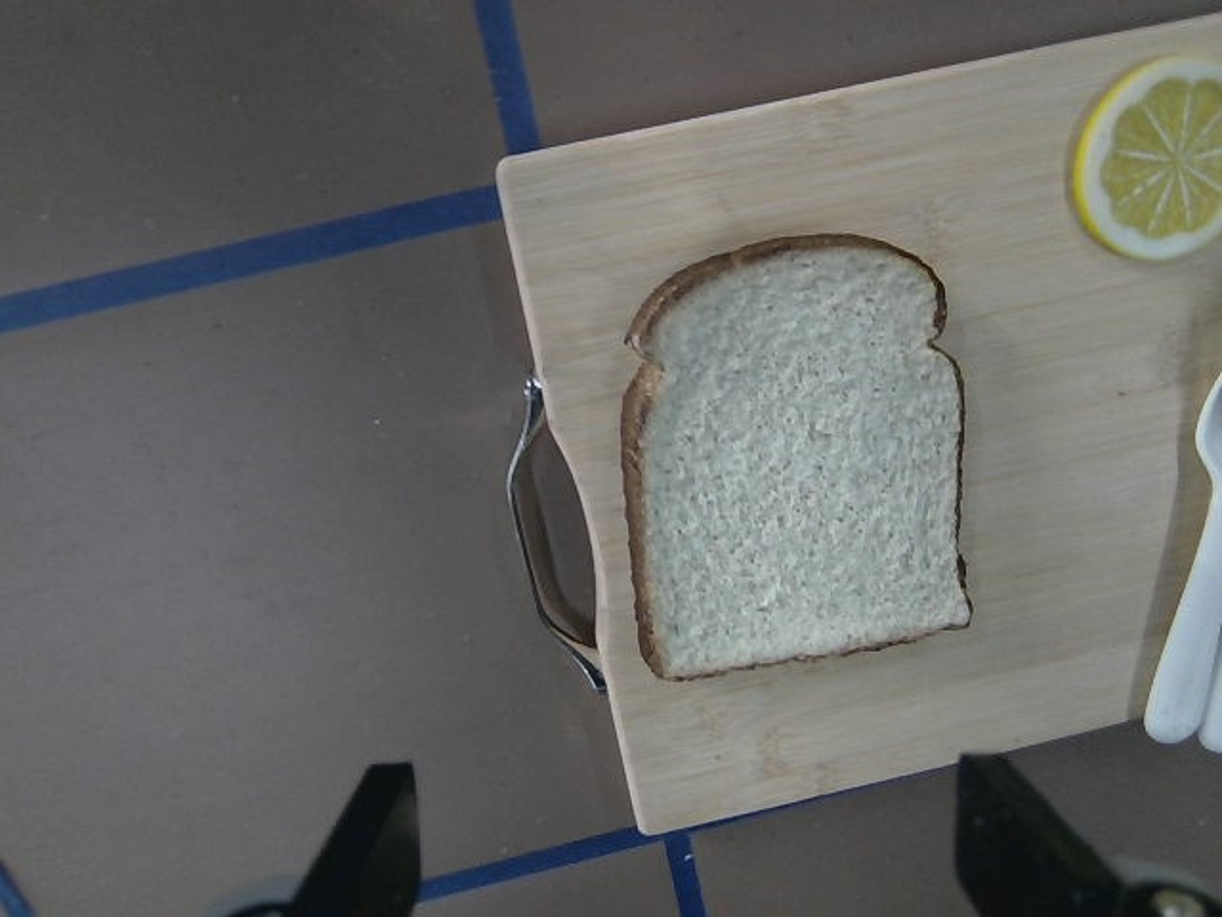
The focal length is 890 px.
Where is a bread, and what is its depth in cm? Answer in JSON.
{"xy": [791, 434], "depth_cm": 26.8}
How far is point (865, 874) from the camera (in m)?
0.351
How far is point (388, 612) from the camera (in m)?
0.298
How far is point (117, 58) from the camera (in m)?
0.240
